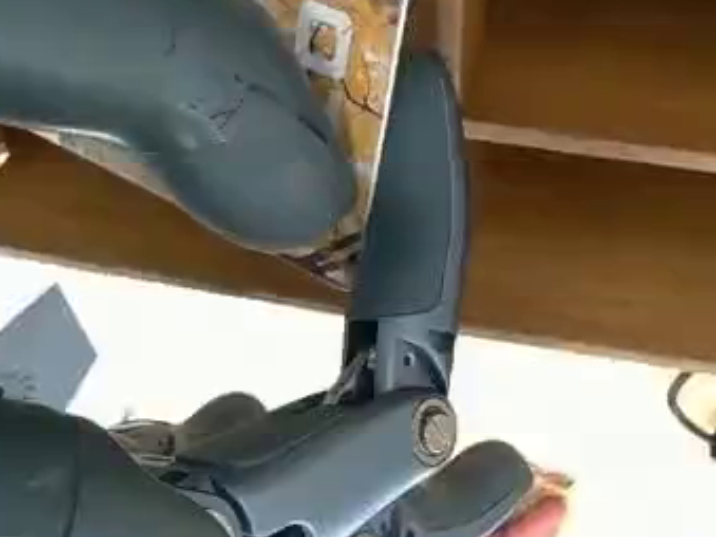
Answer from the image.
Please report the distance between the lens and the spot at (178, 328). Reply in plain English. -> The spot at (178, 328) appears at a camera distance of 49.7 cm.
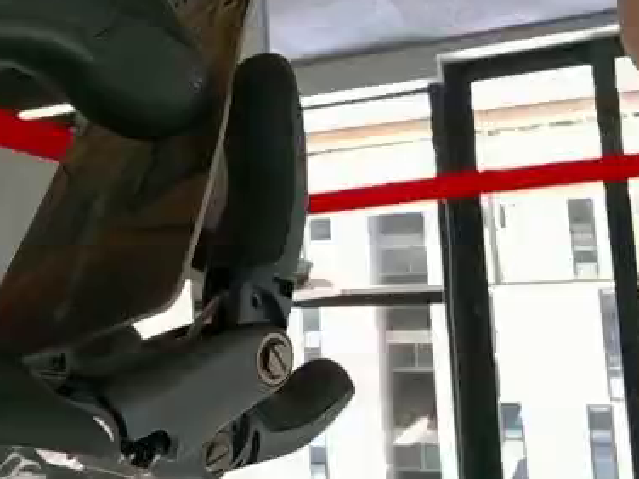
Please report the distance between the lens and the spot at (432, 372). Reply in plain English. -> The spot at (432, 372) appears at a camera distance of 351.9 cm.
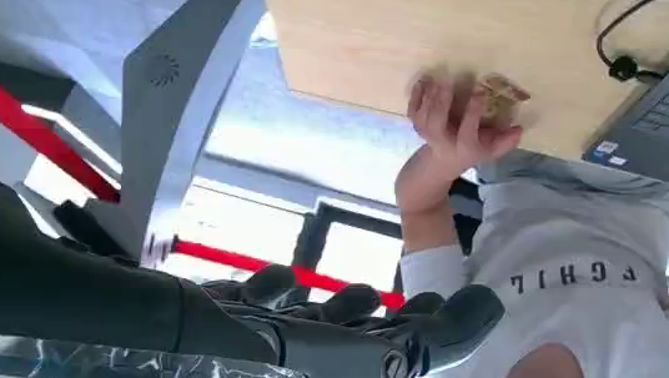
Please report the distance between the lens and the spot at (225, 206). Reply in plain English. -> The spot at (225, 206) appears at a camera distance of 374.2 cm.
